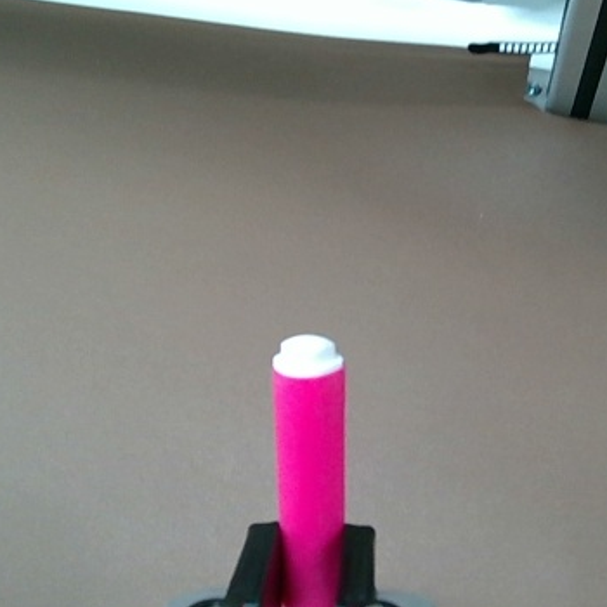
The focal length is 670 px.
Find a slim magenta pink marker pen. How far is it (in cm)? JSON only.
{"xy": [307, 361], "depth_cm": 12.8}
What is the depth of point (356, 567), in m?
0.14
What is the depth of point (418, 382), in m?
0.33
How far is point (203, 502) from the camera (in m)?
0.31
